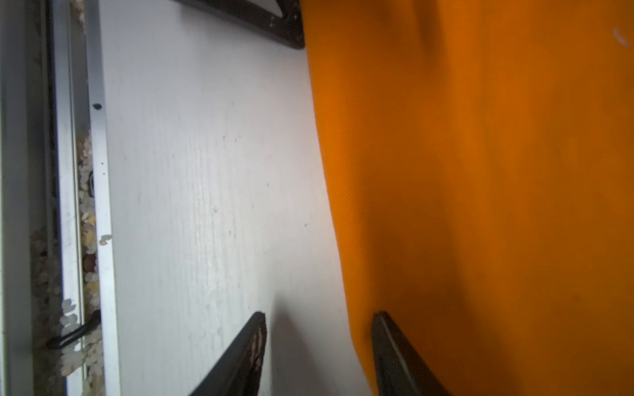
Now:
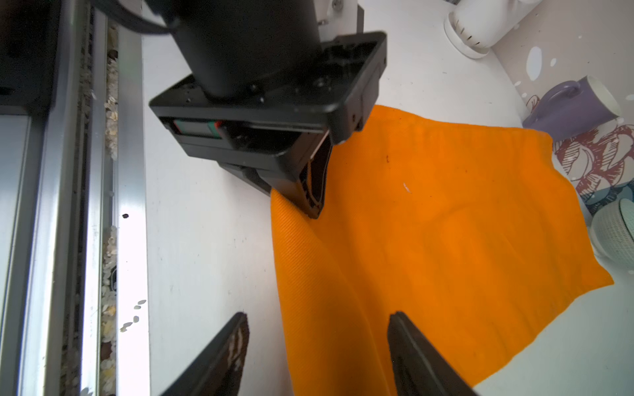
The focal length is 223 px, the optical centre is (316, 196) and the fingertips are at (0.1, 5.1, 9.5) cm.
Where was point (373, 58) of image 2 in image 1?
out of view
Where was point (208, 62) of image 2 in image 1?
out of view
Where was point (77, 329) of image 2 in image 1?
[56, 235]
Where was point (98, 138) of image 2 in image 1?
[61, 5]
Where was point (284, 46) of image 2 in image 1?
out of view
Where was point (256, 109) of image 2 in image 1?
out of view
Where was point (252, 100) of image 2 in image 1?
out of view
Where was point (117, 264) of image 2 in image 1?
[93, 166]
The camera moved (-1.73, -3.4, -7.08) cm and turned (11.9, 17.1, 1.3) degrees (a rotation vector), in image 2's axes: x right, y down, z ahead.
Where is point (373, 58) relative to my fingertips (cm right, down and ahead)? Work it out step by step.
Match in image 1: out of view, so can't triangulate
Estimated depth: about 8.5 cm
Right of the camera: about 2.2 cm
Down from the camera: about -4.9 cm
From the fingertips = (right, down, depth) - fingertips = (2.2, -4.9, 8.5) - (0.1, 5.1, 9.5) = (2.1, -10.0, -1.0) cm
Between the fingers? no
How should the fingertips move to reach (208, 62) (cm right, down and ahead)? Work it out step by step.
Match in image 1: out of view, so can't triangulate
Estimated depth: about 8.2 cm
Right of the camera: about -4.0 cm
Down from the camera: about -4.6 cm
From the fingertips = (right, down, depth) - fingertips = (-4.0, -4.6, 8.2) - (0.1, 5.1, 9.5) = (-4.1, -9.7, -1.3) cm
Between the fingers? no
